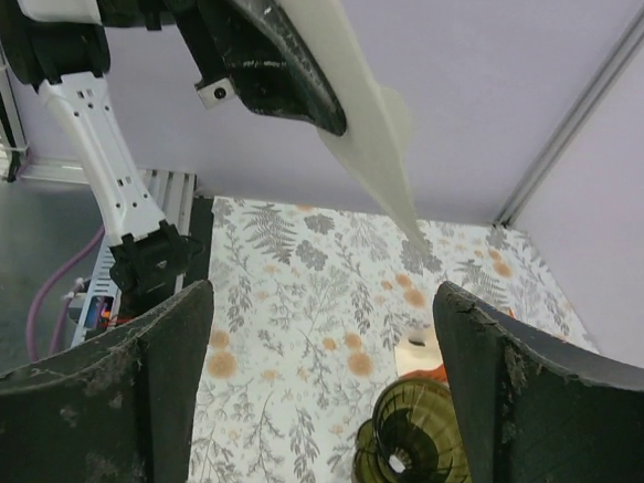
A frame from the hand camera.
How far is the spot at <497, 209> from me, looking through this camera?
around 1.036 m

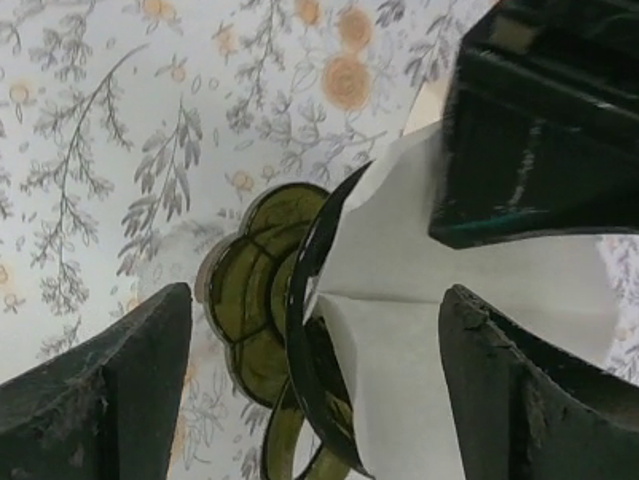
How far is the spot at <168, 45> from me, looking through this camera?
around 0.370 m

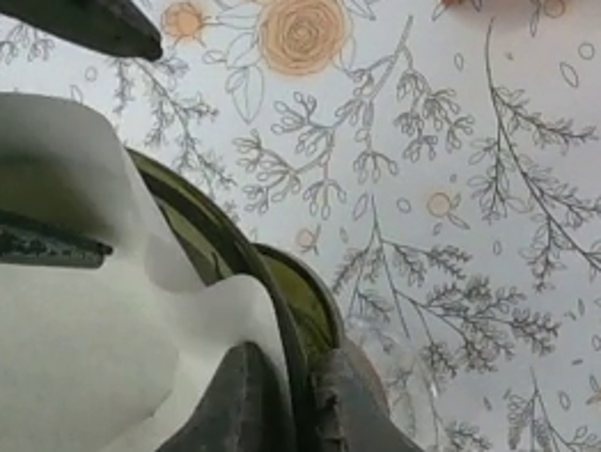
How far is the spot at <8, 404> from me, looking through this camera?
around 0.170 m

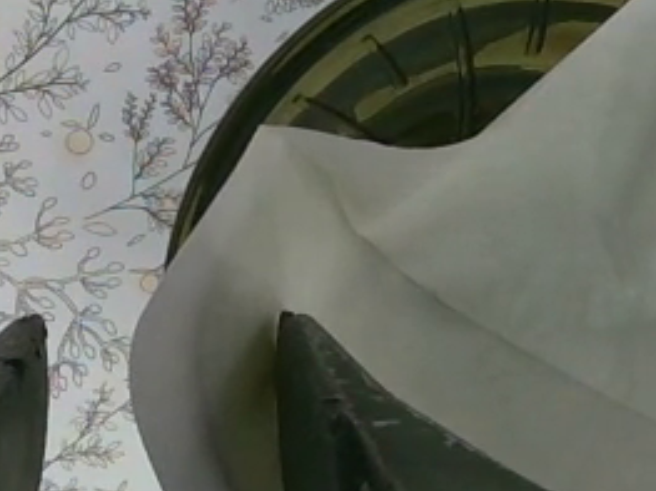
How far is the spot at <567, 454> from me, looking through this camera?
around 0.163 m

